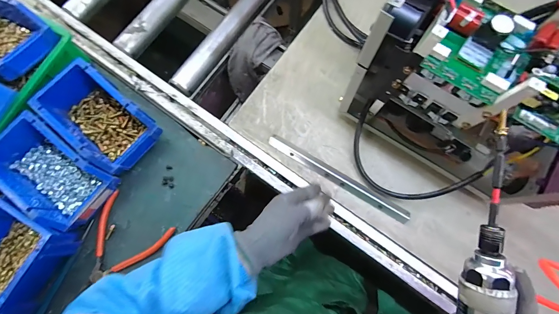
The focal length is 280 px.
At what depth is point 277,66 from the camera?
0.513m

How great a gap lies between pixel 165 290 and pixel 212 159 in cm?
20.9

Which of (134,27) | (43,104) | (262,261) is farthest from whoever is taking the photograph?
(134,27)

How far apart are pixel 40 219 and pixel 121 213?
9.8 centimetres

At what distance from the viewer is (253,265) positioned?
33.5cm

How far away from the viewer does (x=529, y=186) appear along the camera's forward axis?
0.390m

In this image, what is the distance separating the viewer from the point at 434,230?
43.8 centimetres

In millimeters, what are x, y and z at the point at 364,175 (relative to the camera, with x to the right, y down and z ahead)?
(140, 31, 456)

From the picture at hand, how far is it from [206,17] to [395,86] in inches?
29.05

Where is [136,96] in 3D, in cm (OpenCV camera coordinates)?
(-25.1, -10.8, 48.6)

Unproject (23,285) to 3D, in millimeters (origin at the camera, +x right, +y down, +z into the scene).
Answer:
(-334, 167, 359)

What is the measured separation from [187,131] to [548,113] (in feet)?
1.540

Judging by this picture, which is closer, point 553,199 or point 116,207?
point 553,199

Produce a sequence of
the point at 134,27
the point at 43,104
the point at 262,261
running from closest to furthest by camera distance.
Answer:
the point at 262,261
the point at 43,104
the point at 134,27

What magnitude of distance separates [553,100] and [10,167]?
69.9 centimetres

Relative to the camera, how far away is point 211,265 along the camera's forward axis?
0.318 metres

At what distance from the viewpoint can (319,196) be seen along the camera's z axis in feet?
1.452

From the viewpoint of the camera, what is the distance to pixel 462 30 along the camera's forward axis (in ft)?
0.976

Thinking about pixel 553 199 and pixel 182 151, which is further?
pixel 182 151

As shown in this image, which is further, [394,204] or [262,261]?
[394,204]

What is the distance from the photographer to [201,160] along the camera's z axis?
45.6cm

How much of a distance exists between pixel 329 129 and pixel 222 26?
30.5cm

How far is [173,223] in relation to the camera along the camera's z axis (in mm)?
427
